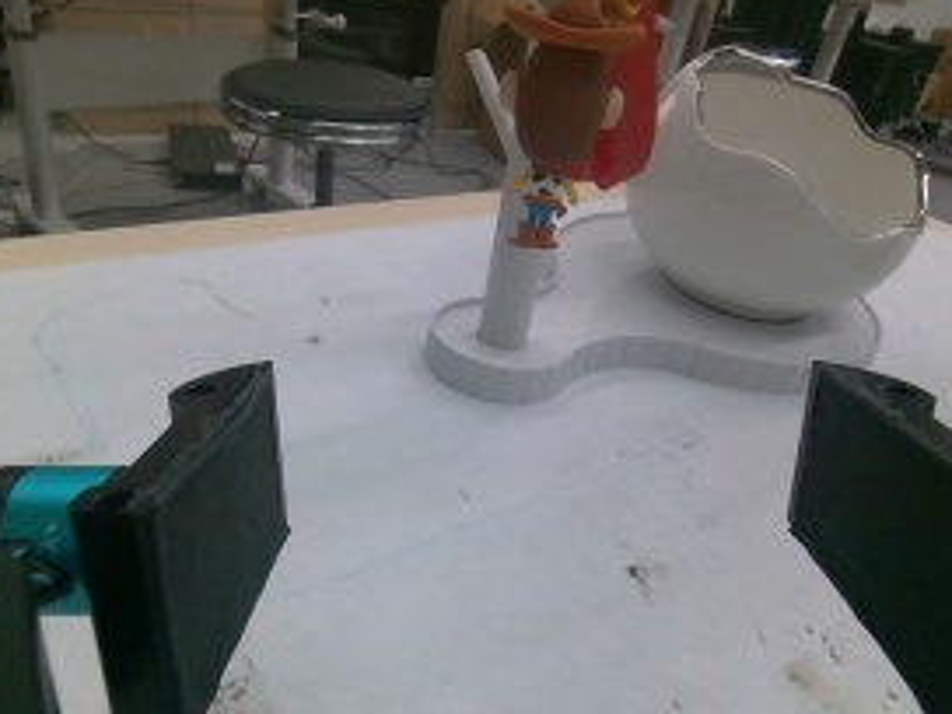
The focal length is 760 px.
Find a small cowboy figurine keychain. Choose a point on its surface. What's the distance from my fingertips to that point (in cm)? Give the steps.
Where the fingertips would meet: at (537, 456), depth ≈ 11.4 cm
Small cowboy figurine keychain: at (561, 99), depth ≈ 21.7 cm
Forward = object depth − fingertip depth = 21.7 − 11.4 = 10.3 cm
Right of the fingertips ≈ 1.6 cm
Down from the fingertips ≈ -9.5 cm
Total distance = √(forward² + right² + down²) = √(10.3² + 1.6² + (-9.5)²) = 14.1 cm
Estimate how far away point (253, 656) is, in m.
0.181
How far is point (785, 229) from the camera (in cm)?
30.6
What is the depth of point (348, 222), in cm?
42.3
